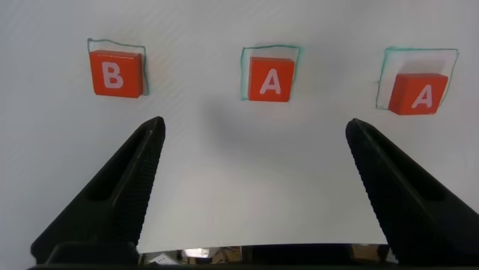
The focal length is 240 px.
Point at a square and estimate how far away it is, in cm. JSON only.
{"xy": [272, 70], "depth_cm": 16.8}
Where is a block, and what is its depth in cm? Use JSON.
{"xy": [420, 87], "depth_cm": 17.6}
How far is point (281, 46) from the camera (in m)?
0.174
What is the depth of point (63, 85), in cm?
18.0
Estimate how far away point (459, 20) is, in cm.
17.1
